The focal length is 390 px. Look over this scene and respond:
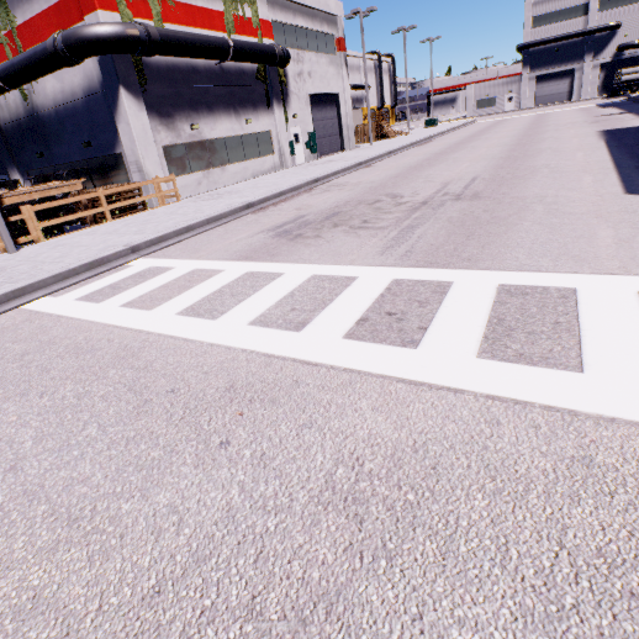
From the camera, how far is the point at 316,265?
703cm

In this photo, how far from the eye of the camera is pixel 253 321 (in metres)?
5.29

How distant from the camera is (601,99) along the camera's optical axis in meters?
54.3

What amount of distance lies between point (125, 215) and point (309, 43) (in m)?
20.8

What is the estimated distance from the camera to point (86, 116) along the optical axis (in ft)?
55.3

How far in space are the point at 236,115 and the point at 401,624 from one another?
2372 cm

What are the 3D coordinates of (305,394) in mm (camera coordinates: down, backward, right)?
(681, -3725, -142)

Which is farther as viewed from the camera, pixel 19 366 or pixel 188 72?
pixel 188 72

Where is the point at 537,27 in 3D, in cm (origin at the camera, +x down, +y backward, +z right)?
(-4385, -5805, 3252)

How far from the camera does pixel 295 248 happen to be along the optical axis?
8.24 meters

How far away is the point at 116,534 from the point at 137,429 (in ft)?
3.50

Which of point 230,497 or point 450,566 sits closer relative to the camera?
point 450,566

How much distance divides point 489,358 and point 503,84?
76.1m

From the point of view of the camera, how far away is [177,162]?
59.8 feet

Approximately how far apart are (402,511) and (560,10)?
3094 inches

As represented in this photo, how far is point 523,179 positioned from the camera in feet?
37.5

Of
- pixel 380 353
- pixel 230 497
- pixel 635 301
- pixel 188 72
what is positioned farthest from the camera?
pixel 188 72

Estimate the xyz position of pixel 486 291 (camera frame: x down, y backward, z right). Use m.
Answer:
(-0.37, -5.16, 2.12)

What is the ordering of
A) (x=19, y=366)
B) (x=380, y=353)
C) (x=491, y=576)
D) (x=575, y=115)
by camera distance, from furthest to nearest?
(x=575, y=115)
(x=19, y=366)
(x=380, y=353)
(x=491, y=576)

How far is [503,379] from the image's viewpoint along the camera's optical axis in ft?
11.7

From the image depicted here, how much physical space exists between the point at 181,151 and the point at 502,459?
779 inches

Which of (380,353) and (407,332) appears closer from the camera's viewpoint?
(380,353)

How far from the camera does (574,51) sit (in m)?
57.6
